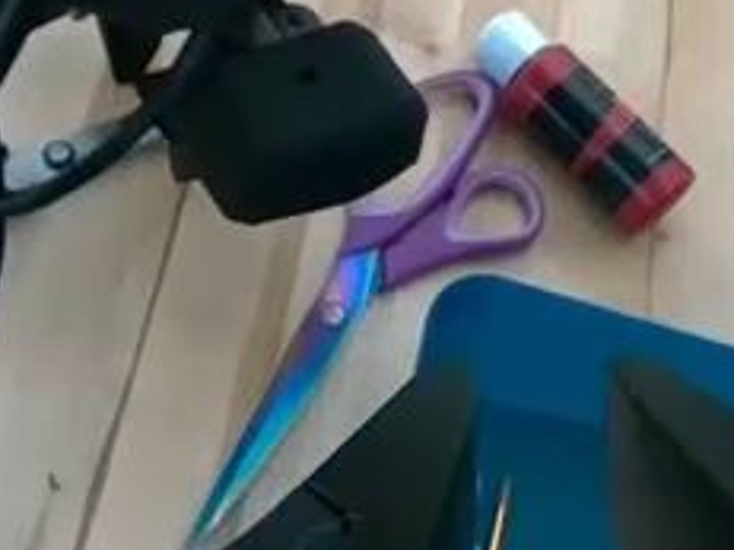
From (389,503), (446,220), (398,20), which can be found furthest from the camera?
(398,20)

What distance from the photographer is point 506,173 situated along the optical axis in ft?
1.276

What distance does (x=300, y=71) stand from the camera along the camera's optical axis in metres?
0.272

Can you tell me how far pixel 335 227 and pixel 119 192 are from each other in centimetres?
7.7

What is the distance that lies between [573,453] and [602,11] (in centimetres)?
20.2

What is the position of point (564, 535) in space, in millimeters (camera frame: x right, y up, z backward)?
(66, -85, -341)

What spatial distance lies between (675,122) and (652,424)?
0.361 m

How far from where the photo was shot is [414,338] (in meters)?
0.364

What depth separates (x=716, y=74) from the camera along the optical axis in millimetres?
439

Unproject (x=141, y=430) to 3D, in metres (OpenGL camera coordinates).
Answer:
(-0.070, -0.049, -0.336)

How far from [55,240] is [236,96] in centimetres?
12.4

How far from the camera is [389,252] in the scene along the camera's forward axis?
0.367 metres

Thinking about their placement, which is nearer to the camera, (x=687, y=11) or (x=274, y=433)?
(x=274, y=433)

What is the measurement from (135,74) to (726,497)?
0.340m

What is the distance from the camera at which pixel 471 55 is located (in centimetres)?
42.0

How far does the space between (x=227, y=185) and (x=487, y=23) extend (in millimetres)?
202

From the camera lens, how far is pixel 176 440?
33.6 centimetres

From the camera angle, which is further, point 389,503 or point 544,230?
point 544,230

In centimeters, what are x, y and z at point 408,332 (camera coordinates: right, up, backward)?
(1.6, -2.0, -36.4)

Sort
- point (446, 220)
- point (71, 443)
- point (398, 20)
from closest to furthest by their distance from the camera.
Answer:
point (71, 443) < point (446, 220) < point (398, 20)

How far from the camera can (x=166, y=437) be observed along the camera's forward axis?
0.337 meters

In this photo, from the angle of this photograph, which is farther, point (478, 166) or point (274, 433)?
point (478, 166)

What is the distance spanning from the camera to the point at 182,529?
32.6 cm
